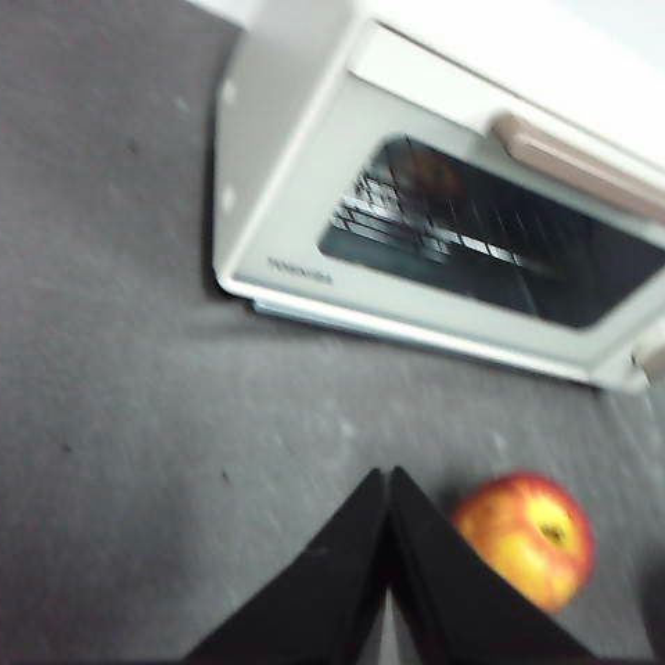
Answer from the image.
<question>Bucketing x into two bins where bin 0 is the right half, which does the apple fall in, column 1 or column 0?</question>
<answer>column 0</answer>
<question>To separate the apple from the gripper, is it good advice to move the apple toward the camera image's left?</question>
<answer>no</answer>
